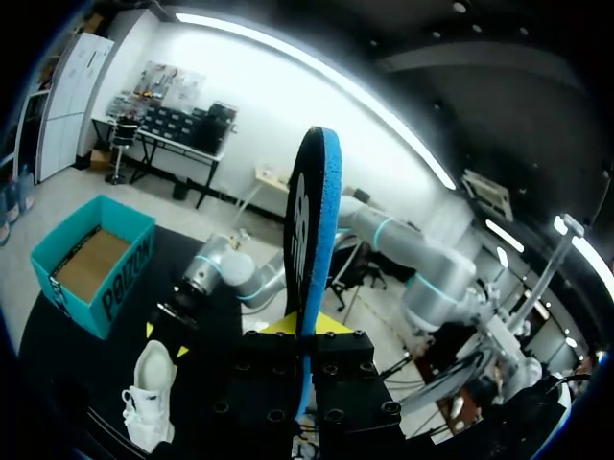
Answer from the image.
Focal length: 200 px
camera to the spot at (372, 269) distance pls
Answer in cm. Its depth is about 353.2 centimetres.
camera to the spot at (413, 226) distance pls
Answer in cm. Its depth is about 419.0 centimetres.
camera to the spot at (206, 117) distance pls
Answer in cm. Its depth is about 194.8 centimetres.
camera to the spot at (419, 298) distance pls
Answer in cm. Its depth is about 36.1 centimetres.
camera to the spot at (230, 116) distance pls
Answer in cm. Its depth is about 208.1 centimetres.
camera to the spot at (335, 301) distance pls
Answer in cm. Its depth is about 235.4 centimetres.
